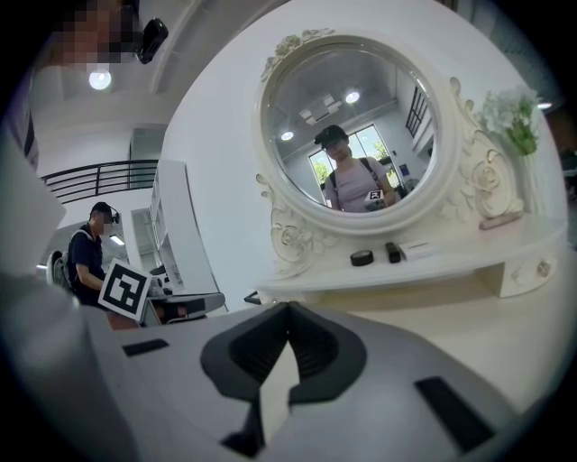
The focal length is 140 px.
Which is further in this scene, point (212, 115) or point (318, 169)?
point (212, 115)

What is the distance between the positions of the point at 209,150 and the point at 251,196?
1.672ft

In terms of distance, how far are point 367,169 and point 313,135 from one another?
173 mm

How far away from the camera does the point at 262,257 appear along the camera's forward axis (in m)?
0.577

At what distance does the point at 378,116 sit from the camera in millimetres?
226

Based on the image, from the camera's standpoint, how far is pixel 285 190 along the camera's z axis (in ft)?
1.221

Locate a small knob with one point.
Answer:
[543, 267]

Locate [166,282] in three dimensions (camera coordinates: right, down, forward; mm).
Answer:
(-1850, 761, 1555)

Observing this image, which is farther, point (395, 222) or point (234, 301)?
point (234, 301)

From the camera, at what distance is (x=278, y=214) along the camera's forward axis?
1.376 feet

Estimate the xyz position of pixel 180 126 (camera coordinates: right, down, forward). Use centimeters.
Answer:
(-122.6, -118.1, 105.4)

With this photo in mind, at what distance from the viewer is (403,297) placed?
221 mm

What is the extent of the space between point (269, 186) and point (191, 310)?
0.370 metres

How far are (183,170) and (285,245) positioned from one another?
4.100ft

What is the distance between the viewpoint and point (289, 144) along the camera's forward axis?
14.52 inches

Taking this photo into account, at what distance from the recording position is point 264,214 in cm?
51.0

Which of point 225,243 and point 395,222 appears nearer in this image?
point 395,222

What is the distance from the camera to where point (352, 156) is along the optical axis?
285 millimetres
